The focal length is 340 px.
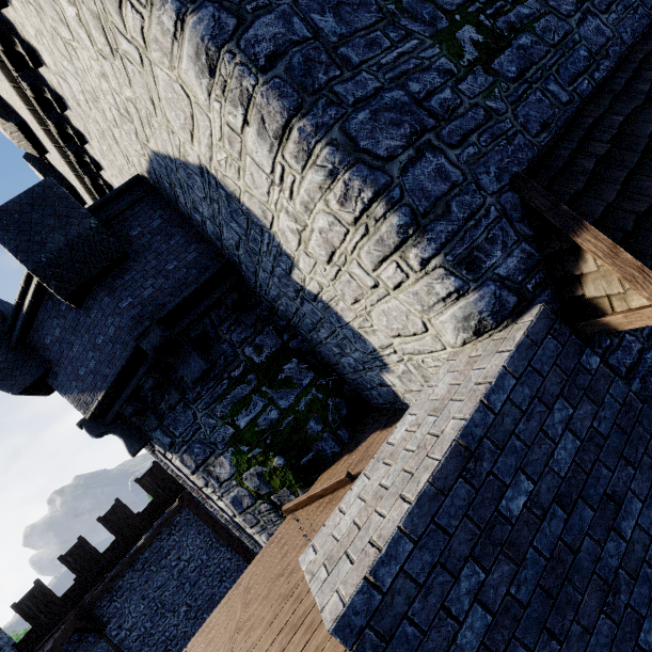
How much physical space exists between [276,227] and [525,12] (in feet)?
12.8

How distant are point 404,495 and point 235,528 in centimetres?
930

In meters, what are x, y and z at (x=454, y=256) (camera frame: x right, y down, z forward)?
(1.20, -0.65, 3.22)

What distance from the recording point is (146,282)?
21.4 ft

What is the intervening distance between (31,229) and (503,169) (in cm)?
717

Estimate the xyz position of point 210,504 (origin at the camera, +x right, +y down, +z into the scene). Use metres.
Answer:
(-3.34, 5.14, 9.86)

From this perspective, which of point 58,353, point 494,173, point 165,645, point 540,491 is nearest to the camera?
point 540,491

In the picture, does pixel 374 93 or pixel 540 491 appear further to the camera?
pixel 374 93

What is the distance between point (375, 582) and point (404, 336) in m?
2.66

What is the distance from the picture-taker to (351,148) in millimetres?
3142

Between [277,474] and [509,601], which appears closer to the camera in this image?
[509,601]

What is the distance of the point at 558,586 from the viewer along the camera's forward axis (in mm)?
2576

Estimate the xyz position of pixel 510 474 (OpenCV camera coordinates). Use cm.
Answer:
(141, 113, 266)

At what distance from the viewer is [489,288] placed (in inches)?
128

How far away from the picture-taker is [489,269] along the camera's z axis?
3.22 m

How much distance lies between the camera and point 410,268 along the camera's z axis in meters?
3.39

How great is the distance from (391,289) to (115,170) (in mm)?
7848

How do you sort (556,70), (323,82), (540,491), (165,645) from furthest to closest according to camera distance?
(165,645)
(556,70)
(323,82)
(540,491)

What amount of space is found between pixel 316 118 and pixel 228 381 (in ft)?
17.5

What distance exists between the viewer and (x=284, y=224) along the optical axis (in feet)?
14.1

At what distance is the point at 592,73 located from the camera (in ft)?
13.7

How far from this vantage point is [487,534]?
8.24 feet

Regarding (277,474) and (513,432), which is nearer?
(513,432)
